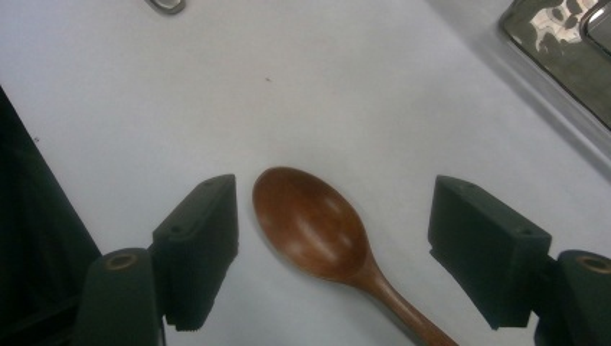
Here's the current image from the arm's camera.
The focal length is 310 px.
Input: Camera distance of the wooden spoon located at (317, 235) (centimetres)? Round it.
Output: 15
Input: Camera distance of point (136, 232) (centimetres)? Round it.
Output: 17
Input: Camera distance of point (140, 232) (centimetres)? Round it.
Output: 17
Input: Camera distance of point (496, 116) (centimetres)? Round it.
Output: 18
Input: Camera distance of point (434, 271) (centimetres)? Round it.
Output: 16
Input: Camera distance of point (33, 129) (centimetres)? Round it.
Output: 18
